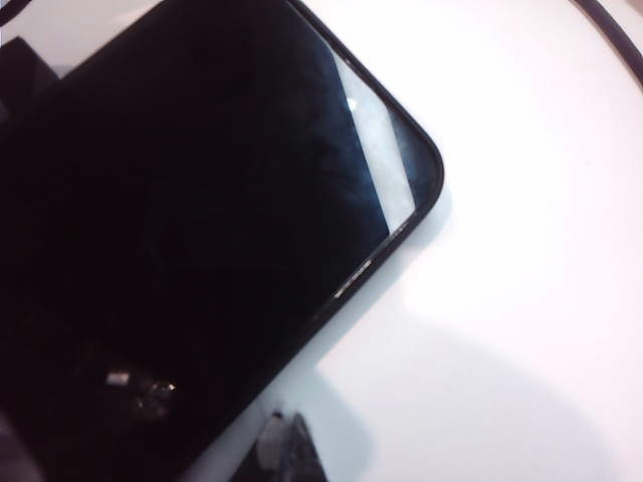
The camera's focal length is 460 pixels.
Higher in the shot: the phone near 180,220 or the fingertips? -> In the shot, the phone near 180,220 appears higher than the fingertips.
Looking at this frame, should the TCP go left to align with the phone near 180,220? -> yes
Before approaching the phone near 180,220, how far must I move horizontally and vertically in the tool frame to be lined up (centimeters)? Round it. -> It's 3 centimeters to the left and 2 centimeters up.
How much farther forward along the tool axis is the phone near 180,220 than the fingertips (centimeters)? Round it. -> Approximately 4 centimeters.
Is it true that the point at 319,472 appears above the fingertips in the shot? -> No.
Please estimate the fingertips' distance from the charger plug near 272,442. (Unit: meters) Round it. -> I'd put it at 0.01 meters.
